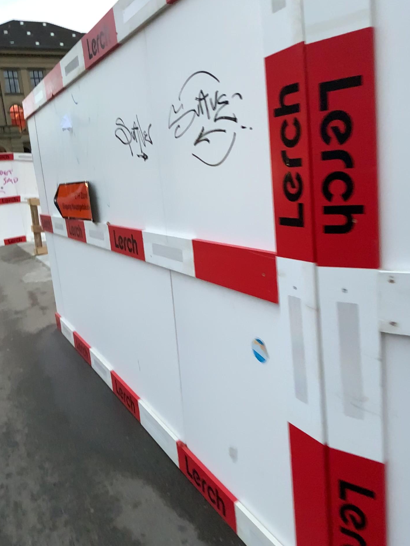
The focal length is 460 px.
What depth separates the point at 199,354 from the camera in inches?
73.8

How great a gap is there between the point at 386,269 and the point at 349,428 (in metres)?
0.43

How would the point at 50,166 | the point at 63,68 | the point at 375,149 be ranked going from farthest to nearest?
the point at 50,166
the point at 63,68
the point at 375,149

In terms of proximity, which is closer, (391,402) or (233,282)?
(391,402)

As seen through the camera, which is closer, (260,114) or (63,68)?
(260,114)

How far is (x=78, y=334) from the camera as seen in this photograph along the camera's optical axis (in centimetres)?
380

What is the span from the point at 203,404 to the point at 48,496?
87 centimetres

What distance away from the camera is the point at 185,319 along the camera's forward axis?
1.92 m

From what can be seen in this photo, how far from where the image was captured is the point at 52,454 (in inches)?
95.7

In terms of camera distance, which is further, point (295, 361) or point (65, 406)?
point (65, 406)

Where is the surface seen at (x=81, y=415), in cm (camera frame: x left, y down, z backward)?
(75, 86, -281)

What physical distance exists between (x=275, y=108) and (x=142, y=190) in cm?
106

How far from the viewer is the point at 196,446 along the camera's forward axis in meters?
2.06

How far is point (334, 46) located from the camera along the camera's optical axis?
0.99m

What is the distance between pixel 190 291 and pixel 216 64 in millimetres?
835

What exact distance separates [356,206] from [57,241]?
3353mm

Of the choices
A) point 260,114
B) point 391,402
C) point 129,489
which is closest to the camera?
point 391,402

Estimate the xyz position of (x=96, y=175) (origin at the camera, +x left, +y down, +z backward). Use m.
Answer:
(0.62, -0.56, -2.65)

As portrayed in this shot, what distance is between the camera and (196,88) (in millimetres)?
1507

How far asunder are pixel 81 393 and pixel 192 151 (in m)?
2.08

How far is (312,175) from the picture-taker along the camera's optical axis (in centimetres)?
108

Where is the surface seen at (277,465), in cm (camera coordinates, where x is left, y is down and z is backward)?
(-23, 62, -150)

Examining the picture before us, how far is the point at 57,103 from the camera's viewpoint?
127 inches
